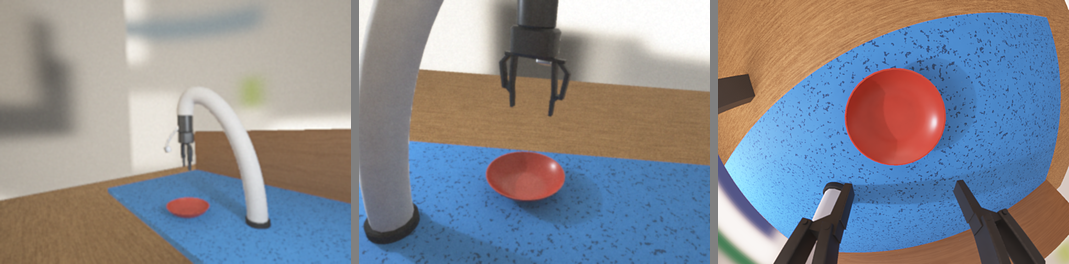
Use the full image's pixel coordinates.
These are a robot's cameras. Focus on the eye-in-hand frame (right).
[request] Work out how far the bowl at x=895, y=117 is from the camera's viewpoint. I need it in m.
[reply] 0.278
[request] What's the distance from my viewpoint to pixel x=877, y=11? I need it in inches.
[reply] 33.7
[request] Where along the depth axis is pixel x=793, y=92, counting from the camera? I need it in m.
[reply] 0.257
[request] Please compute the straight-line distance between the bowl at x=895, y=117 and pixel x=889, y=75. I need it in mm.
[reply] 84
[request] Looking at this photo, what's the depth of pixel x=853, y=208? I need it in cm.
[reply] 39.0
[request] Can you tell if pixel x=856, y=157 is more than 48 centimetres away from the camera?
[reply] No
